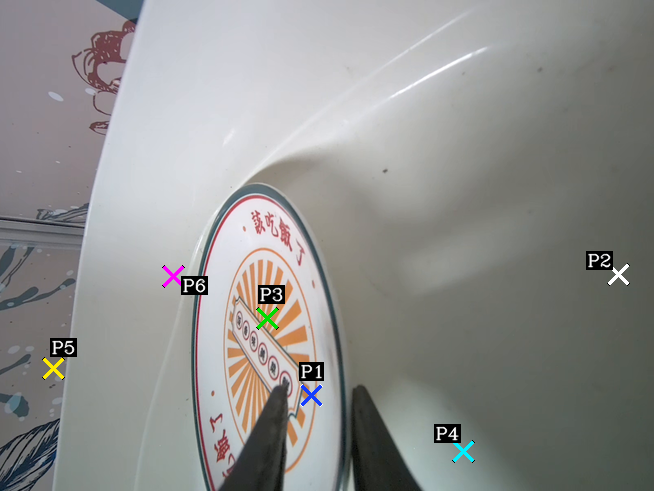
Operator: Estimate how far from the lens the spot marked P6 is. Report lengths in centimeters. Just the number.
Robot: 22.5
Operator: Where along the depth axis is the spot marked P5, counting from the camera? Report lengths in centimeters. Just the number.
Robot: 52.4
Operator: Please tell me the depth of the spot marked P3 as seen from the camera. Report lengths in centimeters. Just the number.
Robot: 15.6
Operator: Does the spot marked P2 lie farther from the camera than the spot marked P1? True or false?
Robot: false
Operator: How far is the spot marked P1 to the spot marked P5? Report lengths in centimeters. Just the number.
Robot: 68.7
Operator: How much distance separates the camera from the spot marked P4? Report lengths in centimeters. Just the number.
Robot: 9.0
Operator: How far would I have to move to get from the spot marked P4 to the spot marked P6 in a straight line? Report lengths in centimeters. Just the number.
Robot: 22.1
